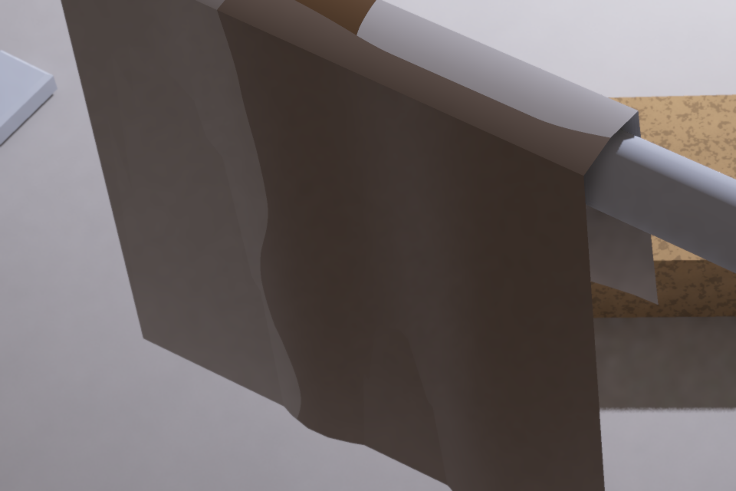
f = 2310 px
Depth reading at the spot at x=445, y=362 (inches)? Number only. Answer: 27.8
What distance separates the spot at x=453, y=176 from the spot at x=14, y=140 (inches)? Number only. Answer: 14.4
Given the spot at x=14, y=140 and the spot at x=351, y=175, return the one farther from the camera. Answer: spot at x=14, y=140
